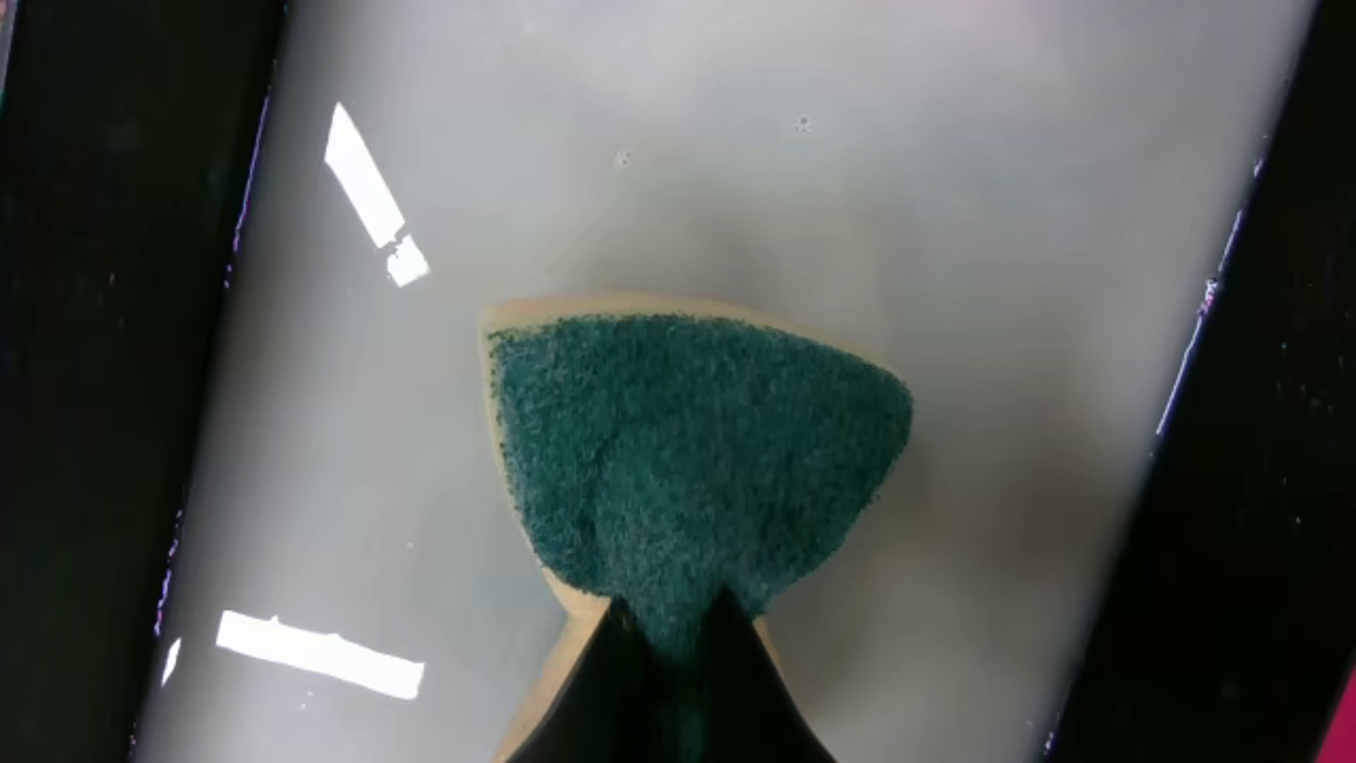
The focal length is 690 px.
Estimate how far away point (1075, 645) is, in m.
0.14
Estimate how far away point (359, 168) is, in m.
0.12
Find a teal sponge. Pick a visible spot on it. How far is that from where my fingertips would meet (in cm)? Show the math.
Where the fingertips would meet: at (672, 627), depth ≈ 9.5 cm
Teal sponge: at (704, 433), depth ≈ 9.3 cm
Forward = object depth - fingertip depth = 9.3 - 9.5 = -0.2 cm
Right of the fingertips ≈ 0.4 cm
Down from the fingertips ≈ -2.7 cm
Straight-line distance = √(forward² + right² + down²) = √((-0.2)² + 0.4² + (-2.7)²) = 2.7 cm
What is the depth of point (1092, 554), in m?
0.13
